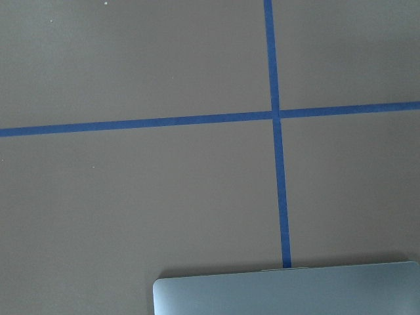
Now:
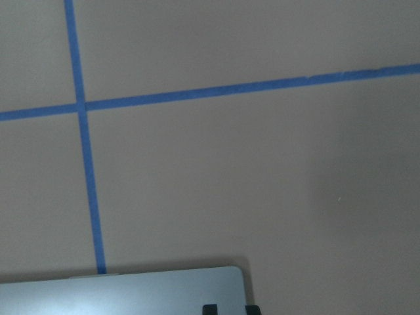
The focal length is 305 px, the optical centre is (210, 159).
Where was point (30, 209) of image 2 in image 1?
[221, 205]
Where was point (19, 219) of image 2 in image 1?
[209, 215]
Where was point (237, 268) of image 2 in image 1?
[417, 262]
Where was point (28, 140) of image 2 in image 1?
[223, 141]
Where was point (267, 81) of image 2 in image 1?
out of view
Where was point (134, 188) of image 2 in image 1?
[322, 190]
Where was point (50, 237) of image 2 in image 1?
[240, 233]
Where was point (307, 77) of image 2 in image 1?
out of view
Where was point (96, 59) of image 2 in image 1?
[292, 73]
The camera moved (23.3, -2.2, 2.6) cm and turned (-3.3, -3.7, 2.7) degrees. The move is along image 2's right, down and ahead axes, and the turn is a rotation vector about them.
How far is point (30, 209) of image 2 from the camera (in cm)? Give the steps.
Match in image 1: (221, 205)
Lens distortion: small
With the camera's turn undone = (221, 205) rotated by (3.3, 3.7, -2.7) degrees = (242, 186)
Shift in x = 242 − 30 = 212 px
Pixels from centre = 242 − 210 = 32 px
Depth = (focal length × move right − pixels from centre × move ahead) / shift = (305 × 23.3 − 32 × 2.6) / 212 = (7106.5 − 83.2) / 212 = 7023.3 / 212 = 33.1 cm
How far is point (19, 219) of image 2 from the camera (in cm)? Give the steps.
Match in image 1: (209, 215)
Lens distortion: small
With the camera's turn undone = (209, 215) rotated by (3.3, 3.7, -2.7) degrees = (231, 197)
Shift in x = 231 − 19 = 212 px
Pixels from centre = 231 − 210 = 21 px
Depth = (focal length × move right − pixels from centre × move ahead) / shift = (305 × 23.3 − 21 × 2.6) / 212 = (7106.5 − 54.6) / 212 = 7051.9 / 212 = 33.3 cm
